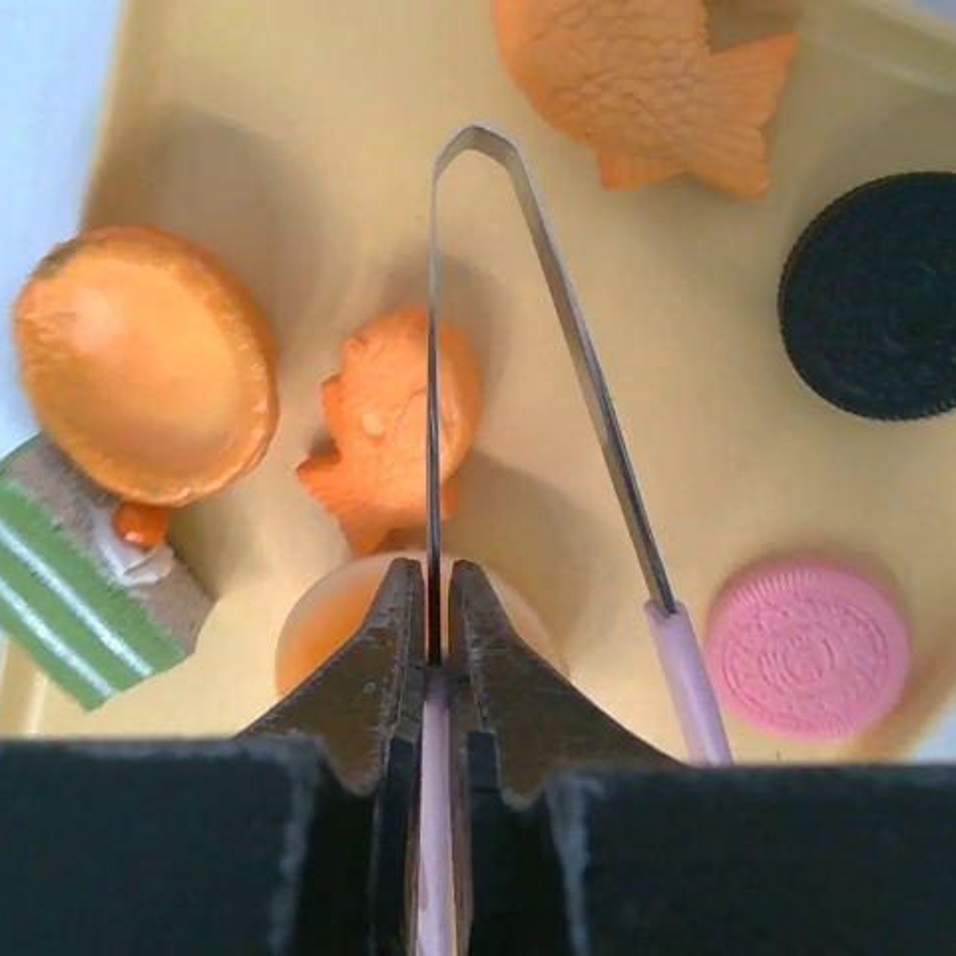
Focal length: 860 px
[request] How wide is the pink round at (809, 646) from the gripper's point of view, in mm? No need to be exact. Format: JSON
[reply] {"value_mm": 44}
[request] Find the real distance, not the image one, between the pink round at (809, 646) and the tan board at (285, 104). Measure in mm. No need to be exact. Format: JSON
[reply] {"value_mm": 168}
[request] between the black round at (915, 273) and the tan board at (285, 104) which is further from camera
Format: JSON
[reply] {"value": "tan board"}
